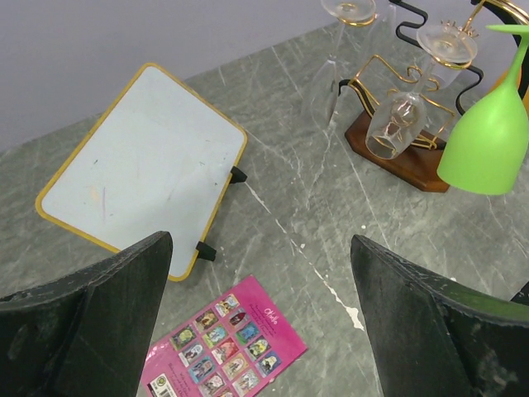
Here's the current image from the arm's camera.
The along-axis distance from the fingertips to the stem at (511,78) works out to twenty-three centimetres.
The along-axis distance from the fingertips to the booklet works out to five centimetres.
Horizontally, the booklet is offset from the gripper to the left.
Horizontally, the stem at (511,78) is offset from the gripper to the right.
